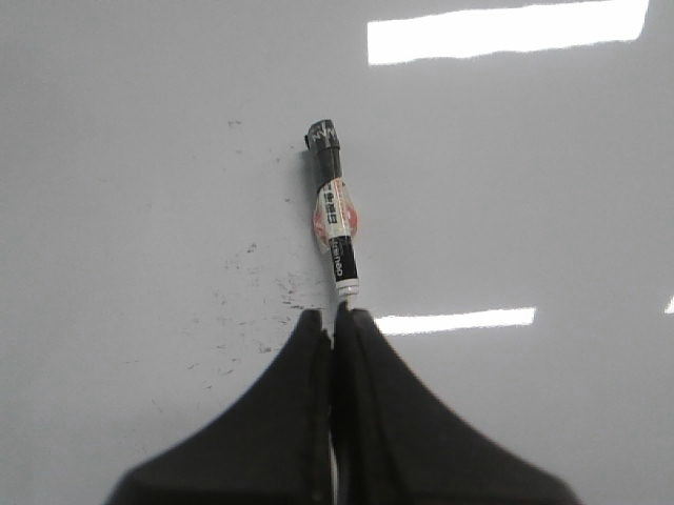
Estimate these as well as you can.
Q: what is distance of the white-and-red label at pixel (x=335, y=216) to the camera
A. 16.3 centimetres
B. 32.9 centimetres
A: B
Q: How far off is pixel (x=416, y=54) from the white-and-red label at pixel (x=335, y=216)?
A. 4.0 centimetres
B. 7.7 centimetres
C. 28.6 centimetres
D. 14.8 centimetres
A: D
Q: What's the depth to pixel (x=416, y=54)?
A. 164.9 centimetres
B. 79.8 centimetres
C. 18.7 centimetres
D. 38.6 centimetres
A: D
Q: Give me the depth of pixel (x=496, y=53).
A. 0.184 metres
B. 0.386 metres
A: B
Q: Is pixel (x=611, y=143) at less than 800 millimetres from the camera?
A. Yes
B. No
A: A
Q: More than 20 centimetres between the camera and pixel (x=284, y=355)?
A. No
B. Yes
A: A
